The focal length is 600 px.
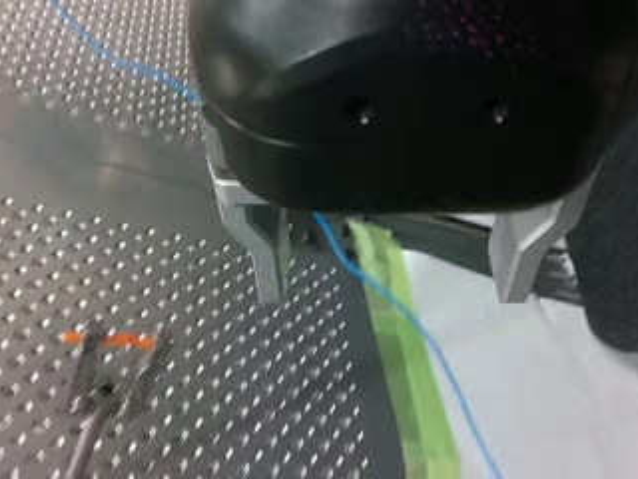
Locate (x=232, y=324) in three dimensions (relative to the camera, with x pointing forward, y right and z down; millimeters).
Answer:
(458, -65, 64)

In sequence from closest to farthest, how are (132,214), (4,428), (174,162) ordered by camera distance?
(4,428), (132,214), (174,162)

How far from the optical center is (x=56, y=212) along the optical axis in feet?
1.510

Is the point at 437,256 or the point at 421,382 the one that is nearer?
the point at 421,382

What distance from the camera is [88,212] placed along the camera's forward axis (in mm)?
473

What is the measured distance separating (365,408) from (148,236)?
0.215m

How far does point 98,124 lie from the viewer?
0.544m

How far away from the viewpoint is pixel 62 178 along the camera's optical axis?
485 mm

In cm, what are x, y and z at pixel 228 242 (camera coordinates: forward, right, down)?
(51.3, -7.6, 0.3)

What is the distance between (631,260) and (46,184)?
1.979ft

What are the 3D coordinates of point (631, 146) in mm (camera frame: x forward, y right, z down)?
(724, 378, -112)

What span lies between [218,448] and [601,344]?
1.534 ft

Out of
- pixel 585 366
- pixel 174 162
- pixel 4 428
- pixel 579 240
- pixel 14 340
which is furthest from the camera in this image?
pixel 579 240

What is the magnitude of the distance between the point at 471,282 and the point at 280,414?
0.925ft

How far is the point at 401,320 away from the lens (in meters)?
0.539

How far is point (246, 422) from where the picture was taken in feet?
1.341

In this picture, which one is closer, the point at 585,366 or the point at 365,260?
the point at 365,260

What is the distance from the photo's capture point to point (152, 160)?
0.541 metres

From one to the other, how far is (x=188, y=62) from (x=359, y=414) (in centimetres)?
42.2

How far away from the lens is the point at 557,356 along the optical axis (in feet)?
2.004

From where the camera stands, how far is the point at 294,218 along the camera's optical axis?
0.564 m

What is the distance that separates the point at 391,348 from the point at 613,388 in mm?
273
